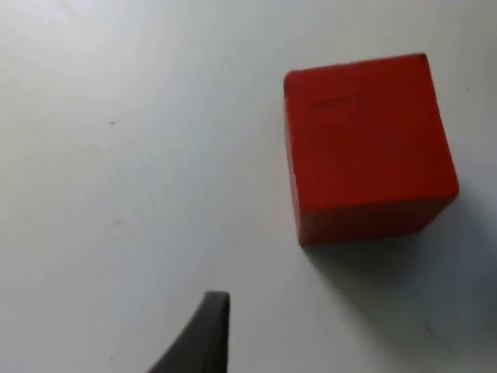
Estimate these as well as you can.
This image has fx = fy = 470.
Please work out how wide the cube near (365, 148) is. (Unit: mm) Roughly 49 mm
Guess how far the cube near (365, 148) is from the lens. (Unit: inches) Roughly 5.9 in
